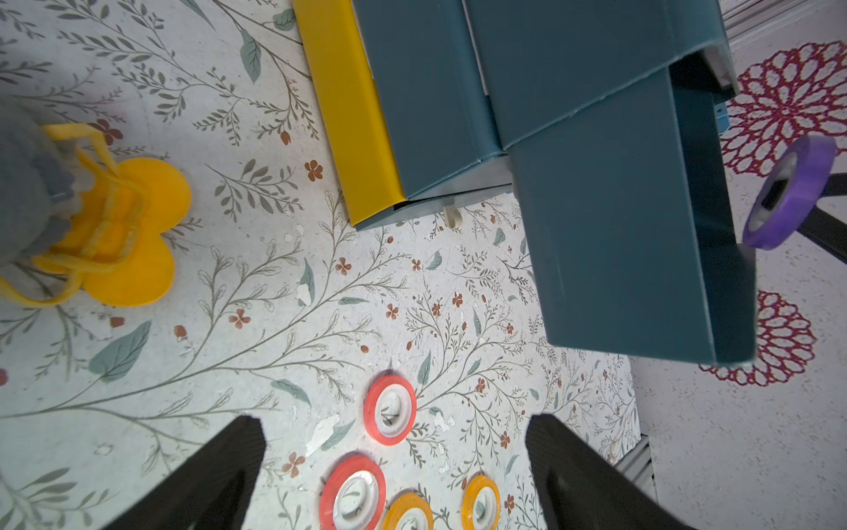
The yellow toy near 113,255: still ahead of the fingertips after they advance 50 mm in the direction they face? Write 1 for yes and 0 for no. 1
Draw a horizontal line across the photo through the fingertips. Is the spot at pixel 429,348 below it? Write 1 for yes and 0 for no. 0.
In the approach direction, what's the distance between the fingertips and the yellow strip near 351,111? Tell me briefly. Approximately 179 mm.
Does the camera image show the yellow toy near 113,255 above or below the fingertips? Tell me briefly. In the camera image, the yellow toy near 113,255 is above the fingertips.
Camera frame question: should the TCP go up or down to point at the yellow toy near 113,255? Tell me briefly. Up.
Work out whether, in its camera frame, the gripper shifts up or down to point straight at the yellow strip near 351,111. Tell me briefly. Up, in the camera frame.
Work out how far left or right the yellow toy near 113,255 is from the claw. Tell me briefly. Around 155 mm left.
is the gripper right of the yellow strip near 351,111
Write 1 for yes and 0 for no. 1
